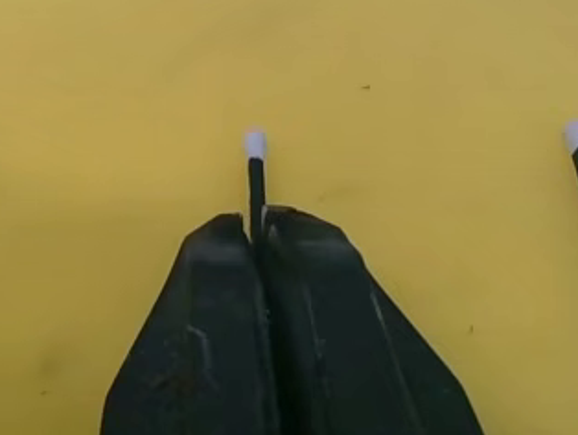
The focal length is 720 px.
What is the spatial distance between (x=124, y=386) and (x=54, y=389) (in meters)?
0.026

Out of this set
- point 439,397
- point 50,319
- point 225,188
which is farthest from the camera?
point 225,188

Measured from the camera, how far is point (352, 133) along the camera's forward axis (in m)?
0.131

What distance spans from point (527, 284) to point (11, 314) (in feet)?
0.251

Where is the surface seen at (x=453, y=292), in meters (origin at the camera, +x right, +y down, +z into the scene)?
(0.024, 0.011, 0.112)

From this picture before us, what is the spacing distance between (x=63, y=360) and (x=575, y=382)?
70mm

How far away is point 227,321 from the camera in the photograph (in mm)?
72

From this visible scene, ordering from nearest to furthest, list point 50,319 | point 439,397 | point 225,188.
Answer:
point 439,397 → point 50,319 → point 225,188

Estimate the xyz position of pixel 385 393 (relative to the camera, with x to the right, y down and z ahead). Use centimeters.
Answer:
(0.8, 1.6, 6.8)

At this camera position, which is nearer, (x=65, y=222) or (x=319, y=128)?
(x=65, y=222)

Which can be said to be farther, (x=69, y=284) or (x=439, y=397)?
(x=69, y=284)

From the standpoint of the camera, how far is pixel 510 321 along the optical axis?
0.361 feet

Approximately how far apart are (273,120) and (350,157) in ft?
0.051

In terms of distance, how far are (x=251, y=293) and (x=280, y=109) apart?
0.062 metres

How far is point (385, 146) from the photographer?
0.130 m

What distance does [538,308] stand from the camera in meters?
0.112

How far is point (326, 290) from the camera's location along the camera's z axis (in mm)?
77

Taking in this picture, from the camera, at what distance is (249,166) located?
0.386 ft

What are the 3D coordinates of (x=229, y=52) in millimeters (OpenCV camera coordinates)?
(-12, -33, 140)

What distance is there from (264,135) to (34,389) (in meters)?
0.059

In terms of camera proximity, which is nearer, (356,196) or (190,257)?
(190,257)

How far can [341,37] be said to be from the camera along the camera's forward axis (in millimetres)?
150

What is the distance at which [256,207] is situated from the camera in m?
0.111
